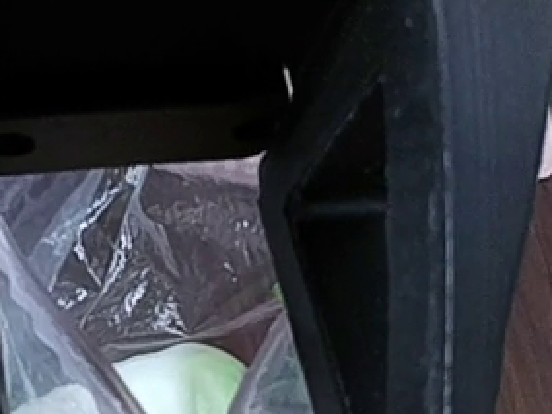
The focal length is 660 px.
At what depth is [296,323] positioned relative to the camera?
9.7cm

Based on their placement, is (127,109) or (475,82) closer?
(475,82)

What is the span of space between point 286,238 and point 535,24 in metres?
0.052

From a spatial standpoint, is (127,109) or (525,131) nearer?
(525,131)

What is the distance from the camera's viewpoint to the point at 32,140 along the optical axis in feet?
0.317

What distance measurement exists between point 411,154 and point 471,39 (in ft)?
0.042

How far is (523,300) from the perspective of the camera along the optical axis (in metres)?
0.471

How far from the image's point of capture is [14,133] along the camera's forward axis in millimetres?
95

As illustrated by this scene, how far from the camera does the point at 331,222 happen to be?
0.101 metres

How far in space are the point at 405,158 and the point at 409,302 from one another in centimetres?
1.4

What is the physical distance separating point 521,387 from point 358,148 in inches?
16.14

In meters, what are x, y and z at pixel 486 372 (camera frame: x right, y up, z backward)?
(0.021, -0.016, -0.061)

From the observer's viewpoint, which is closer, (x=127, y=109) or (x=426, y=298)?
(x=426, y=298)

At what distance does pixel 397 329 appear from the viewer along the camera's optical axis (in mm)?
67

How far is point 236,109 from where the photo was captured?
100 mm

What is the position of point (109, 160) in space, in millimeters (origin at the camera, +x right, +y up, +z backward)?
(-27, 8, -104)

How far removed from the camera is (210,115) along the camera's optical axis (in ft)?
0.328

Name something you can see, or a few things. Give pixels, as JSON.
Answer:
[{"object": "radish", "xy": [185, 391]}]
